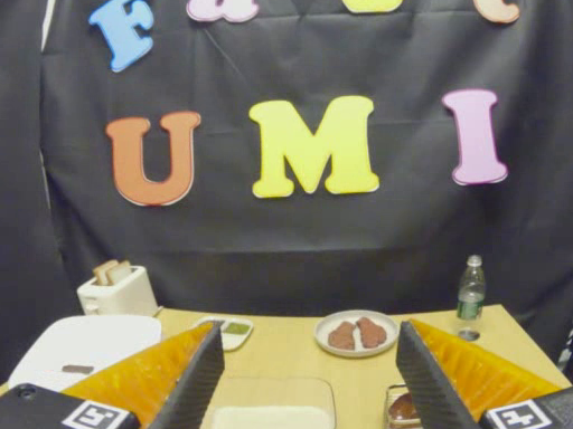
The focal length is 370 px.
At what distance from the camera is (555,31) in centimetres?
82.7

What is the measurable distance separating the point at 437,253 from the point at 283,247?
44.6cm

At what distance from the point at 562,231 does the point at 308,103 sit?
93.2cm

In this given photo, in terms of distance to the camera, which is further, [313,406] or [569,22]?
[569,22]

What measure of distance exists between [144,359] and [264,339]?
31.14 inches

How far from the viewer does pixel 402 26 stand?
3.112ft

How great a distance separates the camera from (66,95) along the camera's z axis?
93.1 centimetres

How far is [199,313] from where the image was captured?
99.2 centimetres

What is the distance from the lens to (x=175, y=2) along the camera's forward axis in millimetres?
951

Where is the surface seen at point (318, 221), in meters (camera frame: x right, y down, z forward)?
(0.090, 0.024, 1.019)

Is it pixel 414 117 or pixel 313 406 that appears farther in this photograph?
pixel 414 117

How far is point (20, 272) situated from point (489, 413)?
1.296 m

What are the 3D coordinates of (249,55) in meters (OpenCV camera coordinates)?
(-0.119, -0.539, 0.982)

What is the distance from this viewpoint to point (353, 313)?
904 mm

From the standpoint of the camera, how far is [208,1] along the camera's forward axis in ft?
3.163

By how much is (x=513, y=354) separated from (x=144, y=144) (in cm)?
115.9

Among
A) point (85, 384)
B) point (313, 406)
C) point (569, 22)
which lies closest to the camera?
point (85, 384)

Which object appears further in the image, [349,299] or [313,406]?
[349,299]

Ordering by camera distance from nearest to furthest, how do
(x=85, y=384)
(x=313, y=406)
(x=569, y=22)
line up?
(x=85, y=384) → (x=313, y=406) → (x=569, y=22)

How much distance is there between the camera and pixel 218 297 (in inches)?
42.10

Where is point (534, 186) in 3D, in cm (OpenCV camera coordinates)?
(75.3, -8.5, 90.7)

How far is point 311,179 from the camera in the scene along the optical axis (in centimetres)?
101.8

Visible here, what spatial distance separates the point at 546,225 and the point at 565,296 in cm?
31.4
